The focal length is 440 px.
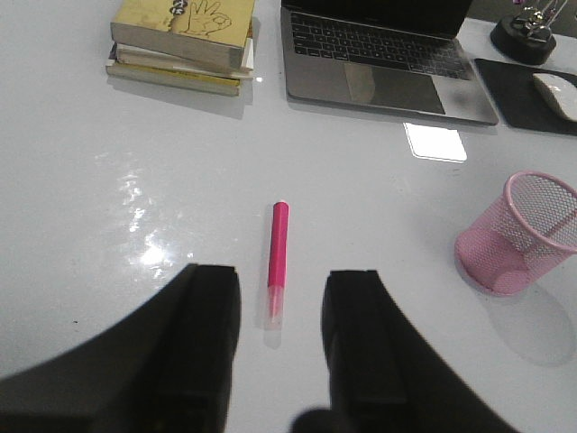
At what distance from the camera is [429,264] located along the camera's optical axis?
45.5 centimetres

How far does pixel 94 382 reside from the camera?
0.211 feet

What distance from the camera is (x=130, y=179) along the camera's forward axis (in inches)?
17.27

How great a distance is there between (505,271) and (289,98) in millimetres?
319

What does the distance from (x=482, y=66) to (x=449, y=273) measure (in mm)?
426

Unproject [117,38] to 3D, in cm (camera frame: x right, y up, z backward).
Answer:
(-19.1, 17.6, -49.6)

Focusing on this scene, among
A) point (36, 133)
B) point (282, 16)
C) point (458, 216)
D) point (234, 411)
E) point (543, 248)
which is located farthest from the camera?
point (282, 16)

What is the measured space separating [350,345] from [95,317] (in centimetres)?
31.9

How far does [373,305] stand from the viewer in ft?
0.33

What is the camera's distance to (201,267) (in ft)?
0.37

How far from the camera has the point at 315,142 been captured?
0.53 metres

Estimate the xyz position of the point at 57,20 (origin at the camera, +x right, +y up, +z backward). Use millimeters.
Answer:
(-292, 222, -562)

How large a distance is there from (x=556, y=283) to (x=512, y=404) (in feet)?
0.52

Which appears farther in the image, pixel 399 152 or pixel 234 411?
pixel 399 152

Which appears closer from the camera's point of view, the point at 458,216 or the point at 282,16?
the point at 458,216

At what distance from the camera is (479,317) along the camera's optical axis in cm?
43.0

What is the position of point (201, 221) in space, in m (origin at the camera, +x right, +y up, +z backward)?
(-0.085, -0.024, -0.427)

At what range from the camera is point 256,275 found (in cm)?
40.5

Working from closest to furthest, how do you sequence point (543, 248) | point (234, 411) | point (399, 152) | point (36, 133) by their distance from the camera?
1. point (234, 411)
2. point (543, 248)
3. point (36, 133)
4. point (399, 152)

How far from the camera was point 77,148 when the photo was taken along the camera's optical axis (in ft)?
1.47

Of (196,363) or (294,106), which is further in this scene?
(294,106)

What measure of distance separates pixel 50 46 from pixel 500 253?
0.55 metres

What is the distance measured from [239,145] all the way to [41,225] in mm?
211
